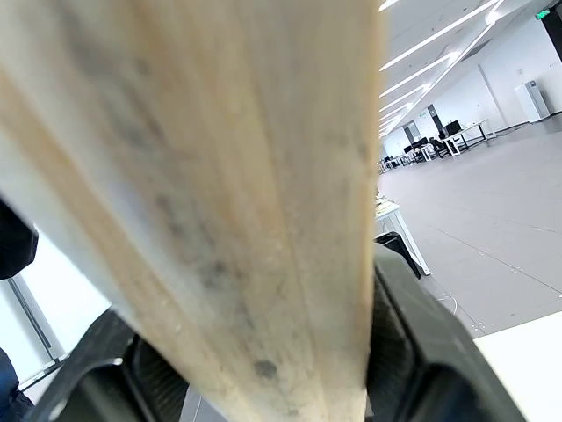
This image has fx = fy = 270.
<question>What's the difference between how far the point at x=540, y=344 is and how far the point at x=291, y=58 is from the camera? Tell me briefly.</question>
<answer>18 inches behind.</answer>
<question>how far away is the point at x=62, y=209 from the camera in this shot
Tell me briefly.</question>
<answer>2 inches.</answer>
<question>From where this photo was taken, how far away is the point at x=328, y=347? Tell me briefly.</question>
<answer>The camera is 2 inches from the point at x=328, y=347.</answer>
